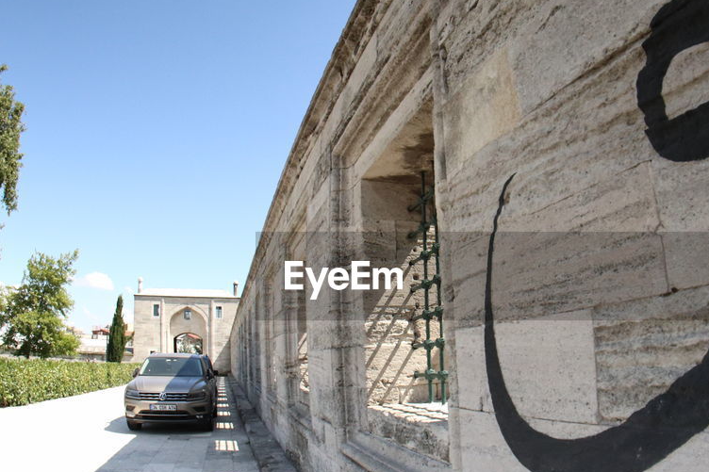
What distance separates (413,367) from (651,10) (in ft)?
9.51

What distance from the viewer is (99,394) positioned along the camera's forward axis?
2022cm

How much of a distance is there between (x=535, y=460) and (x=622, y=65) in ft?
4.01

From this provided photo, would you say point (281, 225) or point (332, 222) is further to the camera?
point (281, 225)

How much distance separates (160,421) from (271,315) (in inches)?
121

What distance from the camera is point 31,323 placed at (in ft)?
102

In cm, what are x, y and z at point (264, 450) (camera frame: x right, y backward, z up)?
(-112, -701, -278)

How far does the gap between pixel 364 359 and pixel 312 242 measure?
1.64 metres

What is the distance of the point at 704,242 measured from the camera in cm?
117

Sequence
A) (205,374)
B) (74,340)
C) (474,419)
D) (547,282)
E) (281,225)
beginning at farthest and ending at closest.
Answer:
(74,340) → (205,374) → (281,225) → (474,419) → (547,282)

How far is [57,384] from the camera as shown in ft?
58.4

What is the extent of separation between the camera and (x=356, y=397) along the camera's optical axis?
12.0 feet

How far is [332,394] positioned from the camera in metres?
3.85

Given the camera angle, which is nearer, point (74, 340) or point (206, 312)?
point (74, 340)

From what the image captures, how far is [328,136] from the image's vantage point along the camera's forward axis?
4.52 metres

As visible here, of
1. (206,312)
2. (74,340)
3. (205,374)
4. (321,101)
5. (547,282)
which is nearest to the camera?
(547,282)

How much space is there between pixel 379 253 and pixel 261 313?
23.0ft

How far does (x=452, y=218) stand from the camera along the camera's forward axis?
2.25 meters

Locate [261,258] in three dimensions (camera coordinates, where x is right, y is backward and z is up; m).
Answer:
(-1.57, -9.94, -0.43)

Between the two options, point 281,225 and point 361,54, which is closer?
point 361,54

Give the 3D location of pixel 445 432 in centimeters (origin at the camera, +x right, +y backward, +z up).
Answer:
(43, -243, -92)

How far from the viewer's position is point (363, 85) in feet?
11.8

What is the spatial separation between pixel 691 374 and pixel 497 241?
33.9 inches
